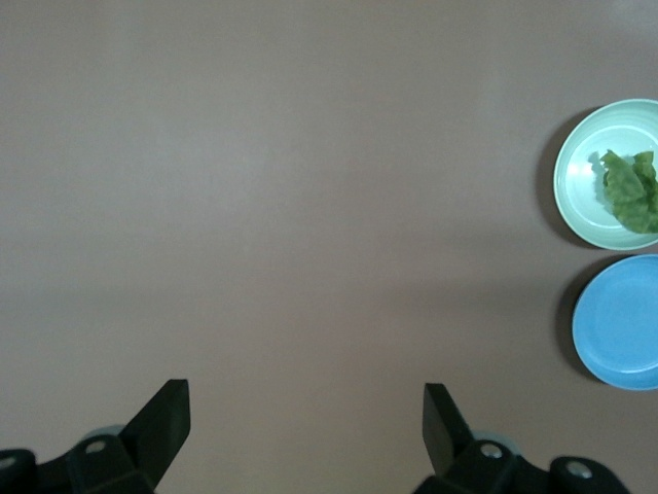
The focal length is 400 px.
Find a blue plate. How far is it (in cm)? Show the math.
Location: (615, 316)
Edge pixels: (615, 263), (615, 385)
Size in the image = 385 - 263 = 122 px
True size ~ 17.5 cm
Depth = focal length * true size / size in the image = 400 * 17.5 / 122 = 57.4 cm
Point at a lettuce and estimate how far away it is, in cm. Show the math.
Location: (629, 184)
Edge pixels: (629, 164), (629, 230)
Size in the image = 230 - 164 = 66 px
True size ~ 8.9 cm
Depth = focal length * true size / size in the image = 400 * 8.9 / 66 = 53.9 cm
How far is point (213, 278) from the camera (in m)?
0.58
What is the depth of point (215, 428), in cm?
60.4
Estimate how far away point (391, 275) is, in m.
0.57
